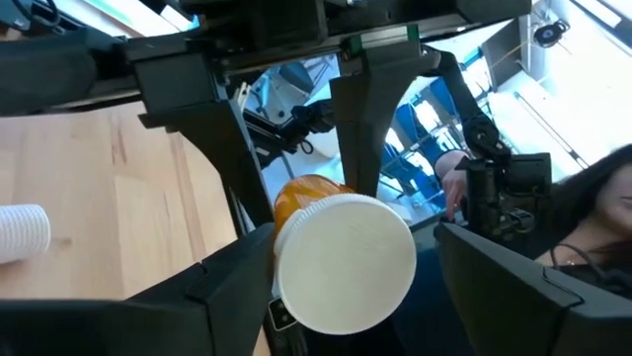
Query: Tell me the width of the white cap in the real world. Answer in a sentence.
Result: I'd put it at 43 millimetres.
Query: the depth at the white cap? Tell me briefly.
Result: 95 millimetres or so.
